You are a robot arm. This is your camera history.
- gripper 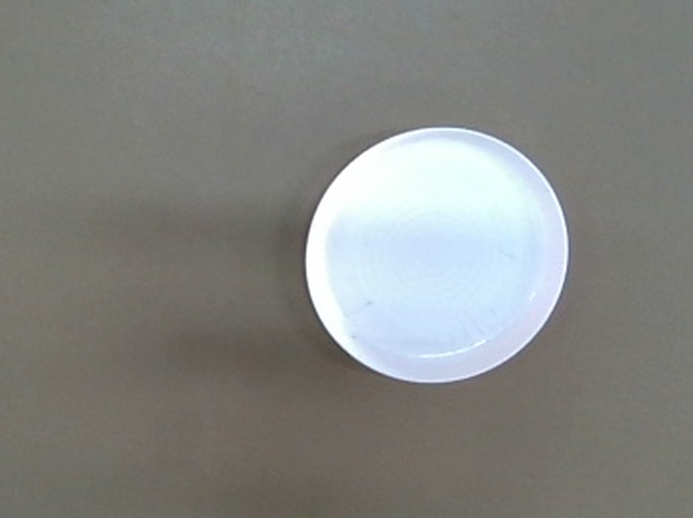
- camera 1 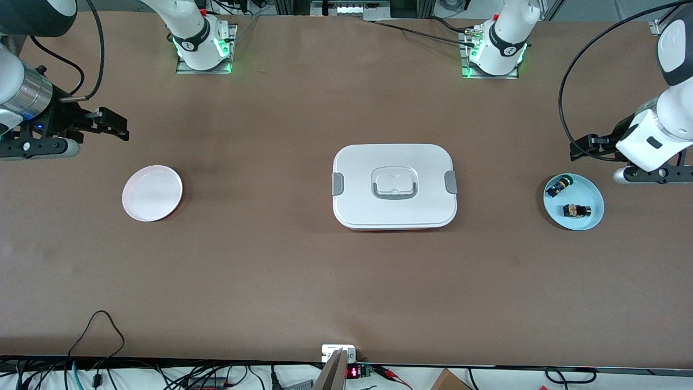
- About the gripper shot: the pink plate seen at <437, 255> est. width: 19 centimetres
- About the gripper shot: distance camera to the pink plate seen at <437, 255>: 53 centimetres
